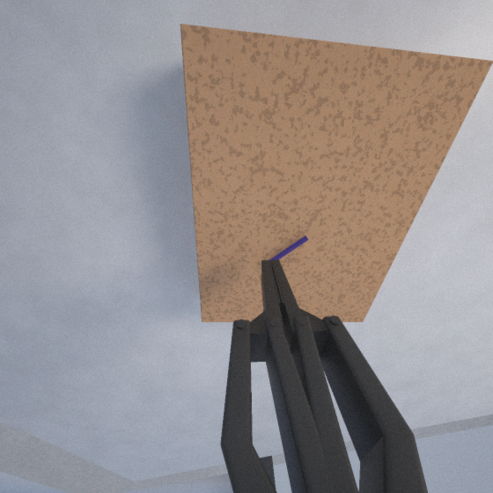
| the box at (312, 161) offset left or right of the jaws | Right: 3 centimetres |
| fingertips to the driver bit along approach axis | 2 centimetres |
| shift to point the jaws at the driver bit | Right: 2 centimetres, up: 1 centimetre |
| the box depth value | 13 centimetres |
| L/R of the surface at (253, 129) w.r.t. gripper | Left |
